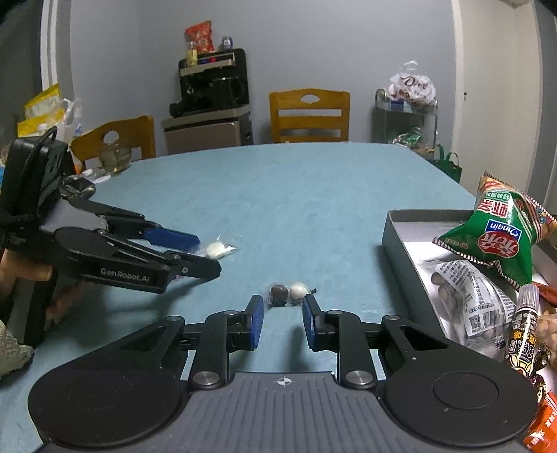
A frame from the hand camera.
I'd like the distance from the camera to the surface at (365,396). I need it in cm. 5 centimeters
From this vantage point, how far off is the surface at (297,80)? I need it in cm. 130 centimeters
How far apart are the surface at (365,396) and the surface at (297,80) in real space, point to point? I need it in cm. 157 centimeters
